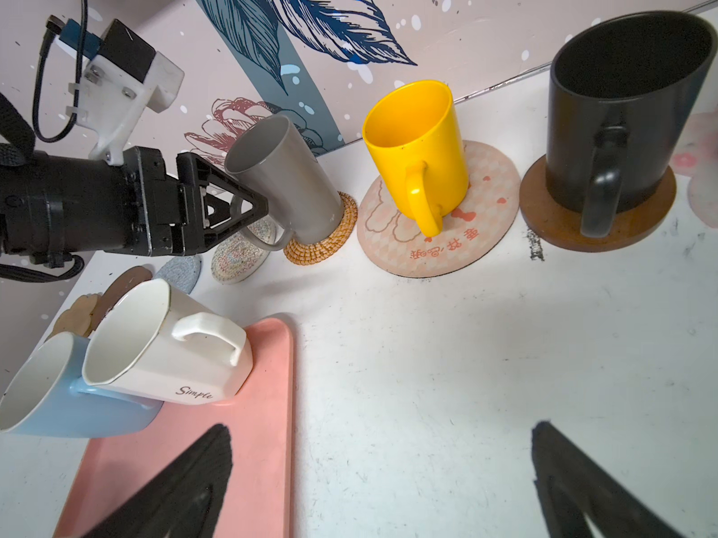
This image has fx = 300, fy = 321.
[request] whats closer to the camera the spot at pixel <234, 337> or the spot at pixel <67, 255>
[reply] Pretty sure it's the spot at pixel <67, 255>.
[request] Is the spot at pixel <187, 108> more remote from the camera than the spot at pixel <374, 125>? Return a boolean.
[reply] true
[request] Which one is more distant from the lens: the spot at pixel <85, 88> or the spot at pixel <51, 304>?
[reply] the spot at pixel <51, 304>
